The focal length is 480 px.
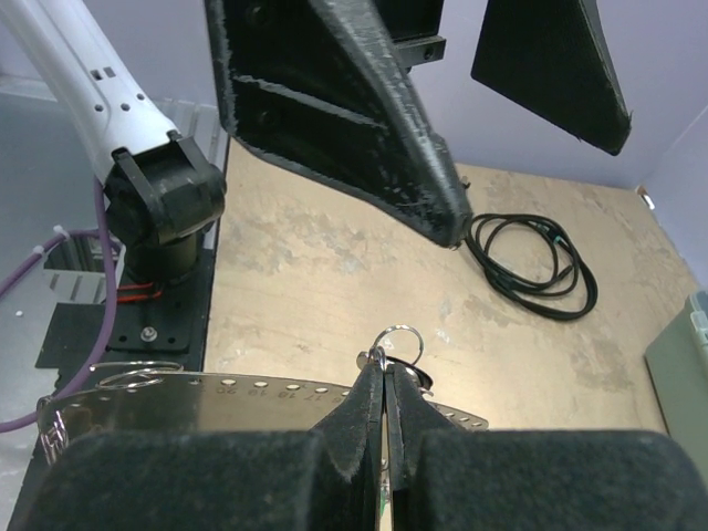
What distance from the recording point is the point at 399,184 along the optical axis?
0.423 feet

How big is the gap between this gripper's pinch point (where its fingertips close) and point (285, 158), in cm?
6.9

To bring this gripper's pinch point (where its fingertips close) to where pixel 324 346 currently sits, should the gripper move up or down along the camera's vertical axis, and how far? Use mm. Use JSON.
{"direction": "down", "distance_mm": 55}

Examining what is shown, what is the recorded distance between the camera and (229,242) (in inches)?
21.83

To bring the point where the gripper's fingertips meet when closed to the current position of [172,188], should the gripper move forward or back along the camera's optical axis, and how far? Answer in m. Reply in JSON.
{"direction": "forward", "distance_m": 0.244}

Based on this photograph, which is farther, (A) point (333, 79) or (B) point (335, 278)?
(B) point (335, 278)

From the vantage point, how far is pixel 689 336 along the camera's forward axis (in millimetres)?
489

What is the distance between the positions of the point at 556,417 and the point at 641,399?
4.96 inches

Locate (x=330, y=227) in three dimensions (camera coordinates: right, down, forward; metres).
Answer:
(-0.028, -0.047, 0.604)

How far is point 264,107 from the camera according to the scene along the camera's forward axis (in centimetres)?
14.8

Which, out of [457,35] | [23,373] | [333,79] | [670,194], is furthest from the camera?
[670,194]

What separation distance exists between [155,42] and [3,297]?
35.9cm

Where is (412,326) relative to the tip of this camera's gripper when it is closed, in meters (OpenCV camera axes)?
(0.056, 0.040, 0.384)

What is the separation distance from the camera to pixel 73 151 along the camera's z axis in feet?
1.912

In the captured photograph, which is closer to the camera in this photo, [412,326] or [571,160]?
[412,326]

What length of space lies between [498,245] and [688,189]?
40.0 centimetres

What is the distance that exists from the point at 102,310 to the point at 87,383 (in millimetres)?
76

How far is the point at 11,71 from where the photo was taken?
2.066 feet

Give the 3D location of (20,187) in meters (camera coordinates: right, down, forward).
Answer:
(-0.350, -0.082, 0.532)

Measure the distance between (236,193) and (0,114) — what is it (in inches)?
11.19

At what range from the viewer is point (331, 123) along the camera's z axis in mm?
137

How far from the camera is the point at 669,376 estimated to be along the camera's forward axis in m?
0.516

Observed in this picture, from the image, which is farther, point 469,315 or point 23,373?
point 469,315

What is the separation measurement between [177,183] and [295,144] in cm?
27.5

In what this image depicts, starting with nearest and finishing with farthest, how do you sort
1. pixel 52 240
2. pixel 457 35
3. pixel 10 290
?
pixel 10 290, pixel 52 240, pixel 457 35

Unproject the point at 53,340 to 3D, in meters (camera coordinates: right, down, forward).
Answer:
(-0.257, 0.065, 0.431)

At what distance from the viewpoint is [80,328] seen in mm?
442
